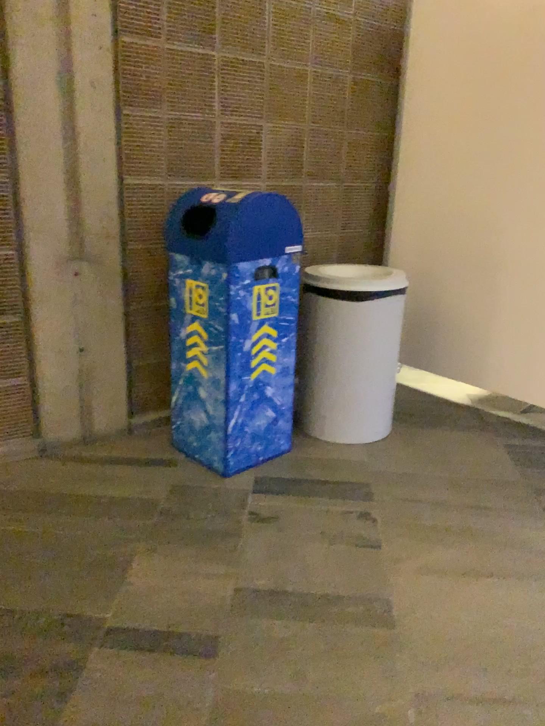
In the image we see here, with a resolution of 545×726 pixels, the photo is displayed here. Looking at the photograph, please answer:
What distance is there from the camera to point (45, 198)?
2.19 meters

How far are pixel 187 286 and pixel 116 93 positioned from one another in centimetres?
76

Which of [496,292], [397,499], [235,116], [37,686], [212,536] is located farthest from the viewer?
[496,292]

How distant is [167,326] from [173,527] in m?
0.90

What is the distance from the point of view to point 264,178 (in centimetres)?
280

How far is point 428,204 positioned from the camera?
9.98ft

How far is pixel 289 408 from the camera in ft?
8.32

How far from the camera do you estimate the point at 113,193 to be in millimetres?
2344

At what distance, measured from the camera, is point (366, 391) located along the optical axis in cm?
259

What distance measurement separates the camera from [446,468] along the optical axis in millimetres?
2502

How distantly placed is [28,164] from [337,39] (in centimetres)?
160

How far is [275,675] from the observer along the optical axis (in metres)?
1.44

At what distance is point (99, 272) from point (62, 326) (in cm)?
25

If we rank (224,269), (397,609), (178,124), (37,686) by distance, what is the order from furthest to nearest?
(178,124)
(224,269)
(397,609)
(37,686)

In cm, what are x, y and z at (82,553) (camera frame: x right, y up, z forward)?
(-58, -61, 185)

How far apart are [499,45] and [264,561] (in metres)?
2.34

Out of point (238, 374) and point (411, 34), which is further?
point (411, 34)

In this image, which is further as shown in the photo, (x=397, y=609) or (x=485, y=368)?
(x=485, y=368)

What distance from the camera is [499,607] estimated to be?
1697 millimetres

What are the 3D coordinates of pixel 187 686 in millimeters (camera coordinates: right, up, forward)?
(-194, -766, 1399)

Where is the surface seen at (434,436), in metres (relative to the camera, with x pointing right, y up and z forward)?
(0.75, -0.38, 2.80)

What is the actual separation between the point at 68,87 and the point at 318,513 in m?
1.74

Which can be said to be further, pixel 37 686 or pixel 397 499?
pixel 397 499
